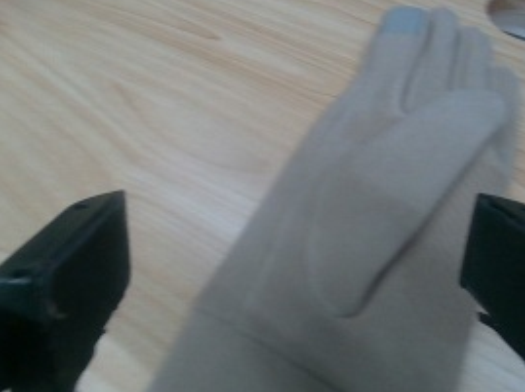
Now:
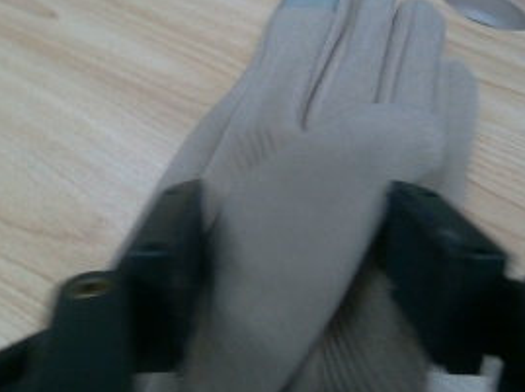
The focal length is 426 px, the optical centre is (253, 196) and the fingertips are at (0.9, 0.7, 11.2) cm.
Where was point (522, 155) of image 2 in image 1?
out of view
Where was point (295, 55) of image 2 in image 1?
[393, 64]
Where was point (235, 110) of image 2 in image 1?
[353, 99]
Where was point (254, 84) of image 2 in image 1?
[366, 84]
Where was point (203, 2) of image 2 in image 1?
[318, 28]
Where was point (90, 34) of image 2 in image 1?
[242, 49]
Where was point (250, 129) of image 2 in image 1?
[368, 112]
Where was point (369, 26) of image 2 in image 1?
[441, 44]
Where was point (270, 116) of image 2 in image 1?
[381, 103]
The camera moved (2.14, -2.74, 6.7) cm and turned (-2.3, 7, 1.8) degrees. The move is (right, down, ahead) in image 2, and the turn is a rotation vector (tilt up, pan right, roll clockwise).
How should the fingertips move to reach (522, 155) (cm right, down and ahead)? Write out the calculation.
Match in image 1: out of view, so can't triangulate
Depth ~ 12.9 cm
Right of the camera = (x - centre x) * depth / focal length = (522 - 253) * 12.9 / 426 = 8.1 cm
Down from the camera = (y - centre y) * depth / focal length = (155 - 196) * 12.9 / 426 = -1.2 cm
From the fingertips = (right, down, depth) - fingertips = (8.1, -1.2, 12.9) - (0.9, 0.7, 11.2) = (7.2, -1.9, 1.7) cm
If I closed now, would that point be between the fingertips? no
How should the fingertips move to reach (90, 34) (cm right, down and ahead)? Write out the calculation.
Match in image 1: (242, 49)
Lens distortion: small
Corrected for the turn = (242, 49) rotated by (2.3, -7, -1.8) degrees = (184, 29)
Disparity in x = 184 - 90 = 94 px
Pixels from centre = 184 - 253 = -69 px
Depth = (focal length * move right - pixels from centre * move ahead) / disparity = (426 * 2.14 - (-69) * 6.7) / 94 = (911.64 - (-462.3)) / 94 = 1373.94 / 94 = 14.6 cm
Right of the camera = (x - centre x) * depth / focal length = (90 - 253) * 14.6 / 426 = -5.6 cm
Down from the camera = (y - centre y) * depth / focal length = (34 - 196) * 14.6 / 426 = -5.6 cm
From the fingertips = (right, down, depth) - fingertips = (-5.6, -5.6, 14.6) - (0.9, 0.7, 11.2) = (-6.5, -6.3, 3.4) cm
If I closed now, would that point be between the fingertips? no
